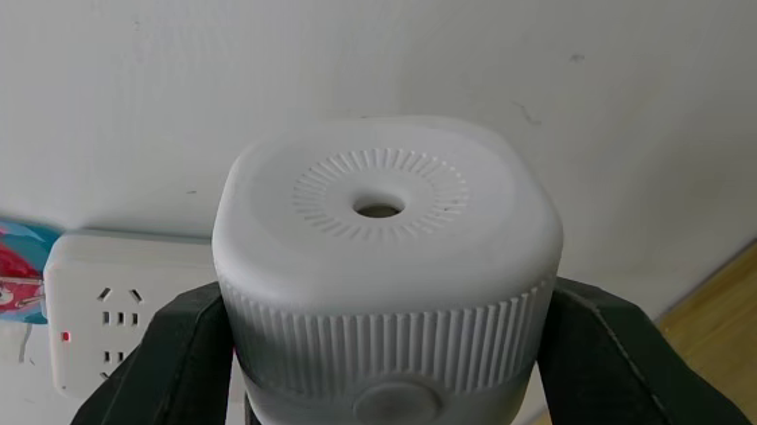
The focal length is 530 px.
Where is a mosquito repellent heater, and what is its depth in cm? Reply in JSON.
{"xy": [387, 279], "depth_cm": 7.1}
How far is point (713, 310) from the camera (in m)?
0.303
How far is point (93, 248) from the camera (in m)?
0.214
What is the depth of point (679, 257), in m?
0.292
